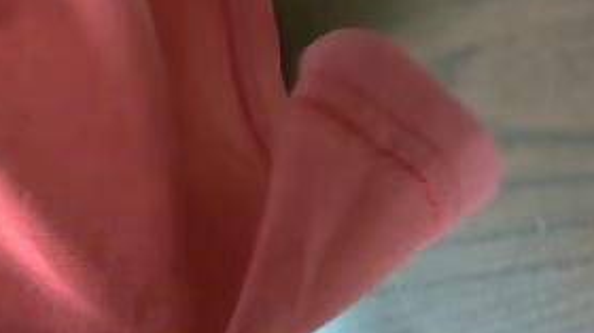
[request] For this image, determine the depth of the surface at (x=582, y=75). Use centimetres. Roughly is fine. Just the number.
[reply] 28
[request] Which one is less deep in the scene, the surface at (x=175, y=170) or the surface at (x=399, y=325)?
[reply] surface at (x=175, y=170)
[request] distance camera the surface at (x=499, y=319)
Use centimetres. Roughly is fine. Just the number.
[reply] 30
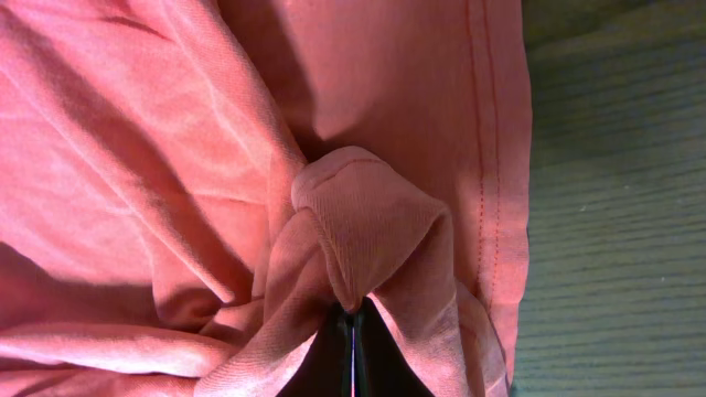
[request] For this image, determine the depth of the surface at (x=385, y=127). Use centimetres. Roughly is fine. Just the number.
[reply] 14
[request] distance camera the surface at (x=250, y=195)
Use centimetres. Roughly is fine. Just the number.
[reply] 15
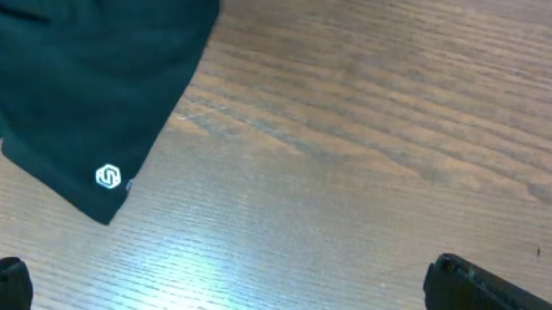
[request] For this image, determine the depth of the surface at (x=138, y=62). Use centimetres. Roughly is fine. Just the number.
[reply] 31
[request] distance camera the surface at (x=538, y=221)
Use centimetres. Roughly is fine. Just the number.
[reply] 34
